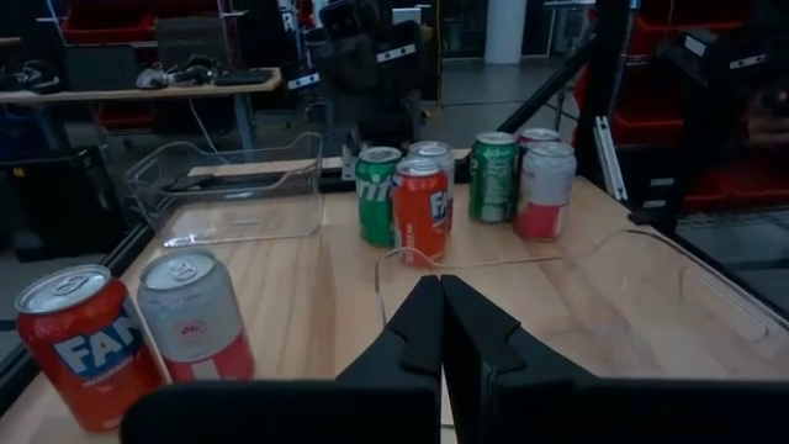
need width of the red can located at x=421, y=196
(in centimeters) approx. 6.2cm
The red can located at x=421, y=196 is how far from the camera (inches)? approx. 17.7in
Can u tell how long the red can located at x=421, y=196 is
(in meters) approx. 0.109m
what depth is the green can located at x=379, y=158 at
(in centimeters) approx. 48.6cm
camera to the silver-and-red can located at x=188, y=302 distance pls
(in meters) approx. 0.280m
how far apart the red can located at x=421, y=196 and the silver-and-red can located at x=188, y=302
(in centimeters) approx. 25.8cm
